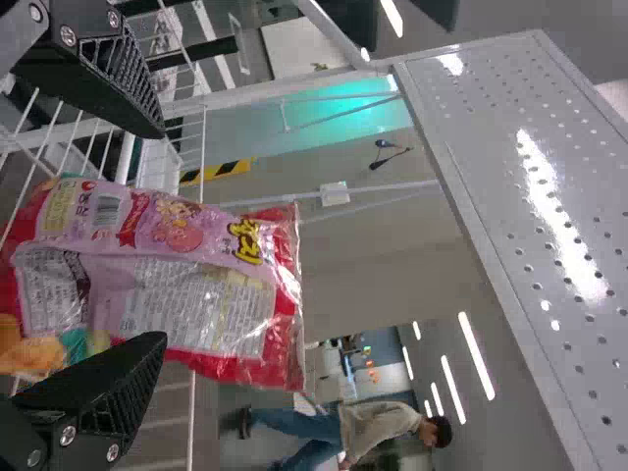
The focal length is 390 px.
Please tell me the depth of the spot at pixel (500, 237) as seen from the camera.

32.8 cm

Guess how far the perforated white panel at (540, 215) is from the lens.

33.5 cm

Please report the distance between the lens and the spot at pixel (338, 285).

162.3 cm

